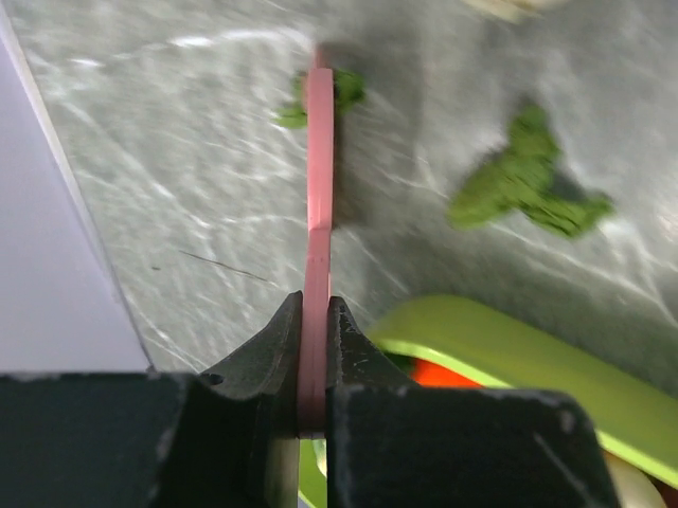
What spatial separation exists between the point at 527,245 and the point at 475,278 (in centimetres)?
4.0

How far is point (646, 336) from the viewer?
23.3cm

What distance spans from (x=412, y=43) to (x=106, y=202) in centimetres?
33.4

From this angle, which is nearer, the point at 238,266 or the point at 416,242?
the point at 416,242

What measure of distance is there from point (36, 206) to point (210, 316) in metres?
0.204

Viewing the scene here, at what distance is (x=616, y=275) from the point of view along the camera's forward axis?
22.2 centimetres

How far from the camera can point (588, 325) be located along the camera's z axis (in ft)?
0.805

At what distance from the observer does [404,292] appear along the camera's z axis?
29.6 centimetres

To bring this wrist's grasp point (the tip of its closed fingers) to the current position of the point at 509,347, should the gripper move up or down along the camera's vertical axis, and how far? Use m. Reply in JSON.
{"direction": "down", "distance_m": 0.033}

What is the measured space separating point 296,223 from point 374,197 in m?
0.070

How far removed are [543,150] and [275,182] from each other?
0.568 feet

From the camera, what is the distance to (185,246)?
38.3 centimetres

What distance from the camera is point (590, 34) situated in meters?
0.173

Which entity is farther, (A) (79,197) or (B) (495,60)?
(A) (79,197)

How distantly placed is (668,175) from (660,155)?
0.011 meters

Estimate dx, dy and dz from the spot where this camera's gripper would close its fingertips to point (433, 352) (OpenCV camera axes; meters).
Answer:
(0.054, 0.031, 0.058)

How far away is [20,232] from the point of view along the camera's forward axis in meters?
0.402

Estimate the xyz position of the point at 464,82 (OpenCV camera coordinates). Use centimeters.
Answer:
(6.3, -8.7, 20.4)

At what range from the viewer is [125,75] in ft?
0.992

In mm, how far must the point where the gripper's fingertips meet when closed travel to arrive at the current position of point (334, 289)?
177

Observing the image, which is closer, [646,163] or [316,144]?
[316,144]

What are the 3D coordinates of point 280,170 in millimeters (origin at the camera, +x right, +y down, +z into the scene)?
(-40, -59, 286)

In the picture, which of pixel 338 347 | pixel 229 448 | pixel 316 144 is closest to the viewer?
pixel 229 448

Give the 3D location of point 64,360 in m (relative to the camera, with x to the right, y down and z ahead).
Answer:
(-0.319, 0.121, 0.478)

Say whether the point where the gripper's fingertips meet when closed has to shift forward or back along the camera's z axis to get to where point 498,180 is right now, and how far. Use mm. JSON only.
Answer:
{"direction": "forward", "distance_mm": 55}

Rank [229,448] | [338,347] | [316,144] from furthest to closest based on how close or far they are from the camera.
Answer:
[316,144], [338,347], [229,448]

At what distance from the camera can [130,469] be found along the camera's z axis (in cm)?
3.1
